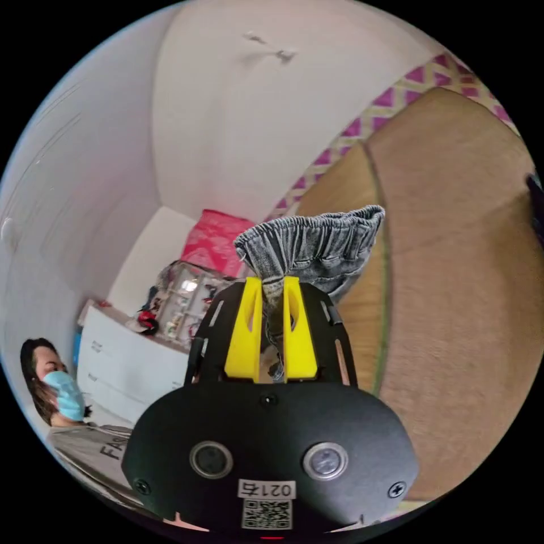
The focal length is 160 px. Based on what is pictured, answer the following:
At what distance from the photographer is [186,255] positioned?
89.57 inches

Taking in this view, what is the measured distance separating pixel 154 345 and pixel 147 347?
106 millimetres

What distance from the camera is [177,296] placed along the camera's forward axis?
8.021 feet

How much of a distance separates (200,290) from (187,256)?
2.069 ft

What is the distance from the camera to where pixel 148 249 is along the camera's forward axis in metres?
2.357

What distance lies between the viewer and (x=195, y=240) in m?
2.334

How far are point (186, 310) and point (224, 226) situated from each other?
1.520 meters

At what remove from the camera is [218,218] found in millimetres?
2453

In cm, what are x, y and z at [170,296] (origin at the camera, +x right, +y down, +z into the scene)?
(-178.5, 34.6, 239.9)

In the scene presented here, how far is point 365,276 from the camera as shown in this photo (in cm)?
55.2

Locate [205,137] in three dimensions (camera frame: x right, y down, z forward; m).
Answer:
(-0.776, -1.555, 1.310)

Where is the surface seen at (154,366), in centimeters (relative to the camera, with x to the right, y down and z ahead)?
(-161.7, 121.3, 158.9)

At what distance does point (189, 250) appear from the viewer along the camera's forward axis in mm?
2295

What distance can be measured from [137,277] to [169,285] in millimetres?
650

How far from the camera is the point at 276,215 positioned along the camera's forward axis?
7.109 ft

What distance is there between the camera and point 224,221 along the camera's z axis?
2456 mm
